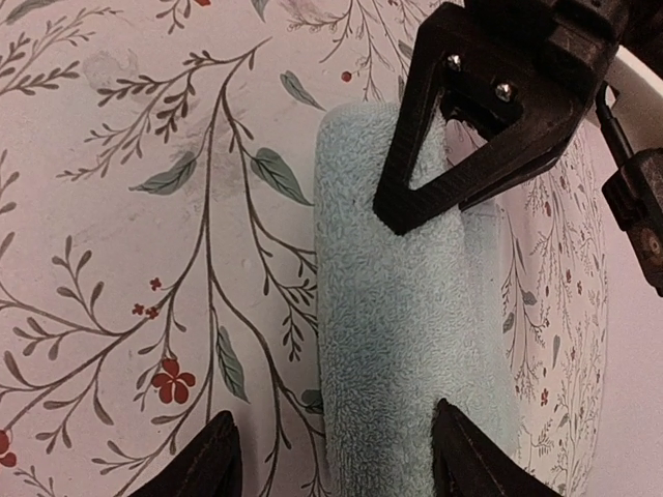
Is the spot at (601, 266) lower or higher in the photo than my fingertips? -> Higher.
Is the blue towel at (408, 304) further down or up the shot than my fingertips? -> Up.
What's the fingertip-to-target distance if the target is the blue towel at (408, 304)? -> About 4.5 centimeters.
